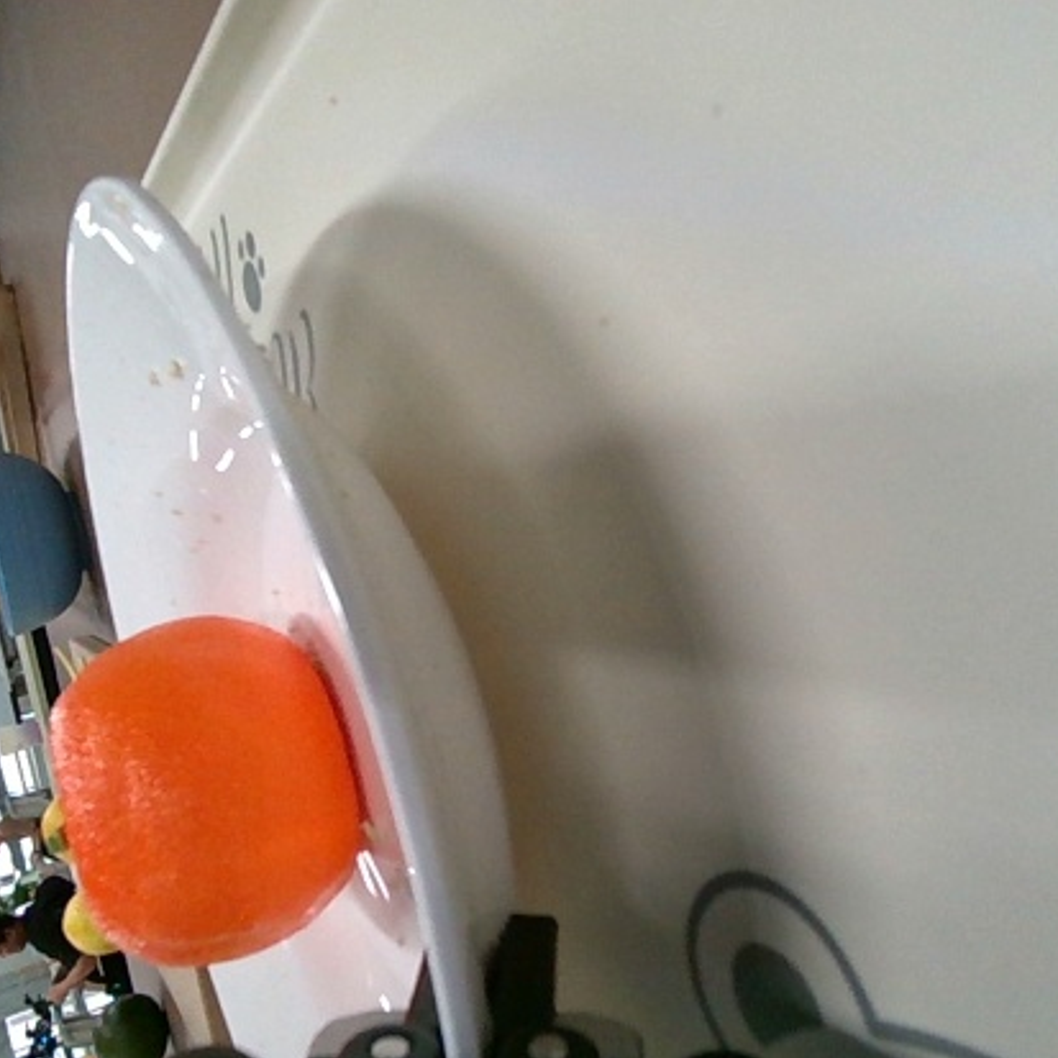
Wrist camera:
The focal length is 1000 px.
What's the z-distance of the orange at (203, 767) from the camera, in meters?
0.179 m
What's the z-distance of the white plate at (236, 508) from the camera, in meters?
0.229 m
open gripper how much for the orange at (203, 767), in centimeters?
5.3 cm
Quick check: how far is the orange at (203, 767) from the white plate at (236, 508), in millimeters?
73 mm
